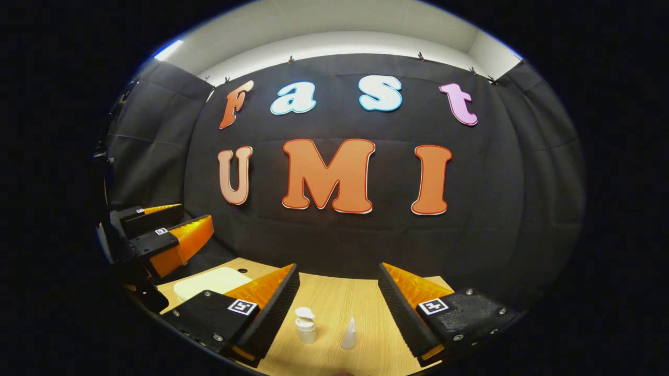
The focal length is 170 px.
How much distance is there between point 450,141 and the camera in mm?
542

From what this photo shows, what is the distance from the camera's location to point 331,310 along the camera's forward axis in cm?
44.6

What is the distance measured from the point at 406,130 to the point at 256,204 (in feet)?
2.377

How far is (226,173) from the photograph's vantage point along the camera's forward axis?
0.694m

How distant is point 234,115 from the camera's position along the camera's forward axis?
69.1 centimetres

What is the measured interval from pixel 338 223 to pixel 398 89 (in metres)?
0.700

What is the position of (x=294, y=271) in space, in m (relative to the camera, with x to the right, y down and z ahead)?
(-0.037, 0.079, 0.132)

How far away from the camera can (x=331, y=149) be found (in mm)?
616

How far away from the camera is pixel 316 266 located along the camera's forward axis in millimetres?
695

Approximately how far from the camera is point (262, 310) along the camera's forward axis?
66mm

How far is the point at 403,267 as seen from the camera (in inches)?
24.66

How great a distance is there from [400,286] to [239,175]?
783 millimetres

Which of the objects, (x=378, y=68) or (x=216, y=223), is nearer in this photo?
(x=378, y=68)

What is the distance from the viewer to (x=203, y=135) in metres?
0.734

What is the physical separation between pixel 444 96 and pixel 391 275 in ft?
2.731

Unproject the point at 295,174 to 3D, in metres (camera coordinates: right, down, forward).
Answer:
(-0.158, -0.083, 0.643)

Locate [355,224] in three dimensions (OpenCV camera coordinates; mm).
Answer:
(76, 138, 632)

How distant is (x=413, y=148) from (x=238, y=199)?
2.617 ft

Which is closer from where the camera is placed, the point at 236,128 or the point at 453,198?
the point at 453,198

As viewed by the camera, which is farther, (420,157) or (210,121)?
(210,121)

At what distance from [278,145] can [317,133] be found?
0.175 meters
